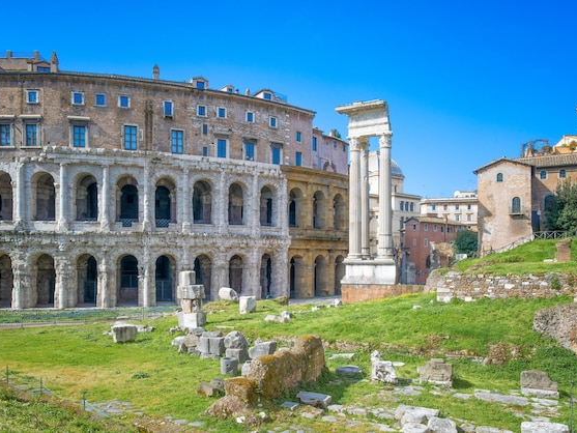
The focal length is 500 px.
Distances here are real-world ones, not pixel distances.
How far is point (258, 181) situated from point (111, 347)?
2421 centimetres

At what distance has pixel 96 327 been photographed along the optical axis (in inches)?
934

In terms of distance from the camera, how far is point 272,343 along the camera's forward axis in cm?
1483

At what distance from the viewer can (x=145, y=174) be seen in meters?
37.0

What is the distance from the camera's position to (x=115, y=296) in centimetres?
3619

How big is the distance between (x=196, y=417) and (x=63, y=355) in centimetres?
893

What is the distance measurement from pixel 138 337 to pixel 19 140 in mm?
23108

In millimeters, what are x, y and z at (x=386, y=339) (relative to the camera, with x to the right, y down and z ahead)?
(3071, 3830, 15710)

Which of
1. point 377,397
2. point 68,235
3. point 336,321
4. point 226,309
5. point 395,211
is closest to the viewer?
point 377,397

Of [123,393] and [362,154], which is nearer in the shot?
[123,393]

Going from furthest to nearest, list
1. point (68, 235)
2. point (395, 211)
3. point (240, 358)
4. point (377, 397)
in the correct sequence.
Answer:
point (395, 211) → point (68, 235) → point (240, 358) → point (377, 397)

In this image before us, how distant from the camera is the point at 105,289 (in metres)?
35.7

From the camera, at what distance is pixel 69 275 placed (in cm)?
3542

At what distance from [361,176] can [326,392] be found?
63.3ft

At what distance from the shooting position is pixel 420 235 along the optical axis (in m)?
62.0

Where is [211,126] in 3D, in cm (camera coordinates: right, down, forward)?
(-615, -719, 4030)

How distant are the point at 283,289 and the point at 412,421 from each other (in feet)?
108

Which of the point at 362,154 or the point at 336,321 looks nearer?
the point at 336,321

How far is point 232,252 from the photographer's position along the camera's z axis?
130 feet

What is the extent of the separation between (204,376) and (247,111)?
31256 millimetres

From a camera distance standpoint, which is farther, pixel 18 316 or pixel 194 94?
pixel 194 94

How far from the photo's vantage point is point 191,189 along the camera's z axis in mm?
38353

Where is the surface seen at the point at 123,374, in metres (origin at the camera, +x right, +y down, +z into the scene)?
(-4.61, 4.42, 14.04)
